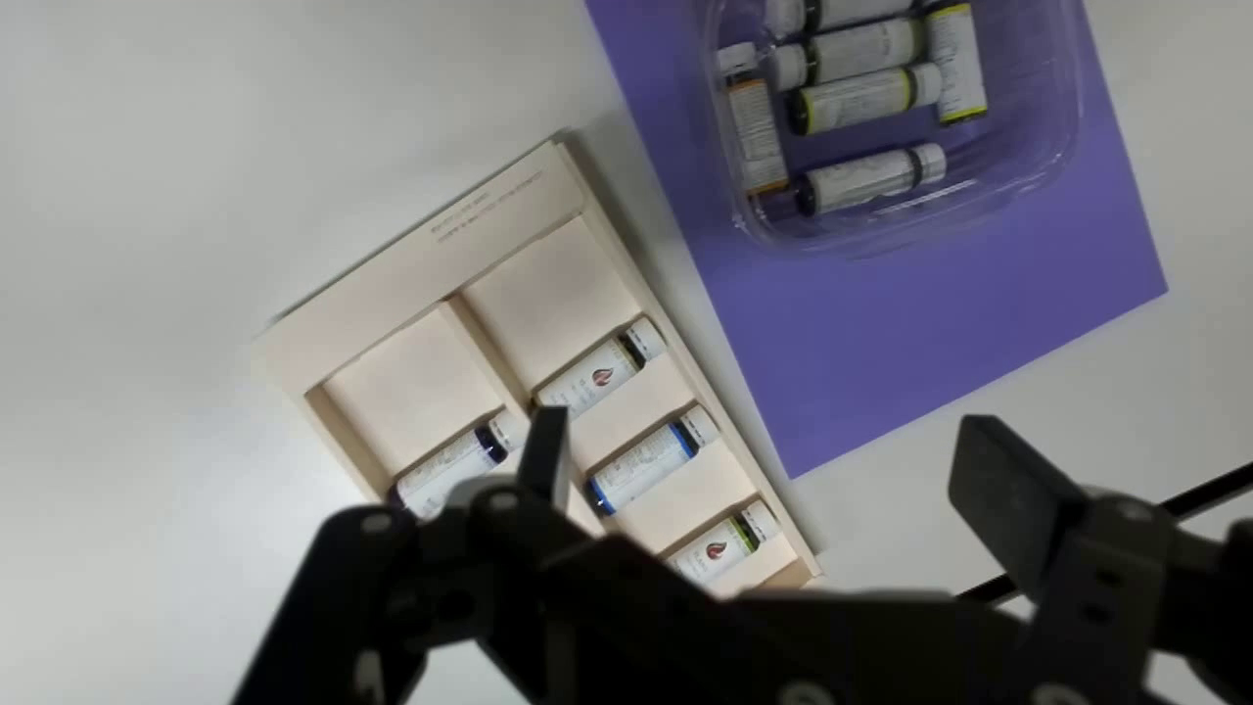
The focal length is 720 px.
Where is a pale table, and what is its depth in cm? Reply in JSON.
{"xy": [148, 197], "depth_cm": 36.7}
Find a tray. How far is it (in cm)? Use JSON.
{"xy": [548, 304], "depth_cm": 39.3}
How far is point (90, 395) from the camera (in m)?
0.377
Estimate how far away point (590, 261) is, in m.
0.393
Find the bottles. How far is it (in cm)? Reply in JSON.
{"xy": [641, 470], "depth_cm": 39.1}
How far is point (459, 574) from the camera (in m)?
0.112
